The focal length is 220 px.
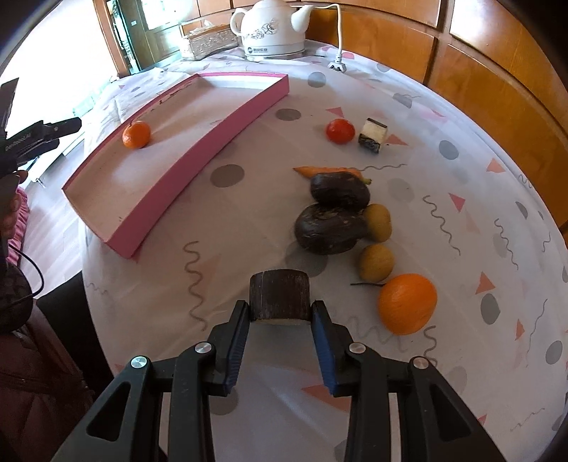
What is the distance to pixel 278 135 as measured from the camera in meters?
0.215

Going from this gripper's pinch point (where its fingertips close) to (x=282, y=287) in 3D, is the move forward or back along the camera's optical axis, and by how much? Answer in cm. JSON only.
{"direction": "back", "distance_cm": 1.9}

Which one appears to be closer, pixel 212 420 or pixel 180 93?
pixel 212 420

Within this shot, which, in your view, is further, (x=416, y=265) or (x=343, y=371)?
(x=416, y=265)

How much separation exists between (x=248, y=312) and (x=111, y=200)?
206 mm

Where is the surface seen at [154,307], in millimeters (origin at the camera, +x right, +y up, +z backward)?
(-92, -44, -139)

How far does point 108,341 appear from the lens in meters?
0.128

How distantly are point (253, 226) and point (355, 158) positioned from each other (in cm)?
12.8

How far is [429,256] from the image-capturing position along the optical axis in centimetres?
15.3

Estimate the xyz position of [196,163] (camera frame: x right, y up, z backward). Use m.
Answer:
(-0.075, 0.077, -0.179)

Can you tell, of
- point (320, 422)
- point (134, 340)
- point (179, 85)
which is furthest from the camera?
point (179, 85)

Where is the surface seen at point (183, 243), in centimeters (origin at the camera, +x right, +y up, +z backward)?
(-7.5, 0.3, -16.1)

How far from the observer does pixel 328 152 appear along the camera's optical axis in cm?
20.3

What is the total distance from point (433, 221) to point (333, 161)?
0.372 feet

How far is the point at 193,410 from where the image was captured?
0.147 ft

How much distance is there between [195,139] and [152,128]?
107 mm

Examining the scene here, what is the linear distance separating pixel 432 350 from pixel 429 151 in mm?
231

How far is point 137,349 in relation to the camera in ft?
0.412

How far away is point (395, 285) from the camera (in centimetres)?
12.0

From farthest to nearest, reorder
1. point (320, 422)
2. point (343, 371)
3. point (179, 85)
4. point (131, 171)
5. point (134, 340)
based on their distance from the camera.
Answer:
point (179, 85)
point (131, 171)
point (134, 340)
point (320, 422)
point (343, 371)

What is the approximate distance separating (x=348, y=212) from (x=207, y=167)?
5.49 inches

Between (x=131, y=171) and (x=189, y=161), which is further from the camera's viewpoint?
(x=131, y=171)

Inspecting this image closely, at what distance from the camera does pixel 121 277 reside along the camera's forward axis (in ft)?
0.493

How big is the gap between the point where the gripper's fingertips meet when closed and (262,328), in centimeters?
1.9

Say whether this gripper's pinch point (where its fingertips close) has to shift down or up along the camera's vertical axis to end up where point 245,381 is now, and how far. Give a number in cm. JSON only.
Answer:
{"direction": "down", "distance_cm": 4.7}

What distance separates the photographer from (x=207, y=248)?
15.9cm

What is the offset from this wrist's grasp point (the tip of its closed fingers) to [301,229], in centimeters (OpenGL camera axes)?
(1.3, 4.8, -1.3)
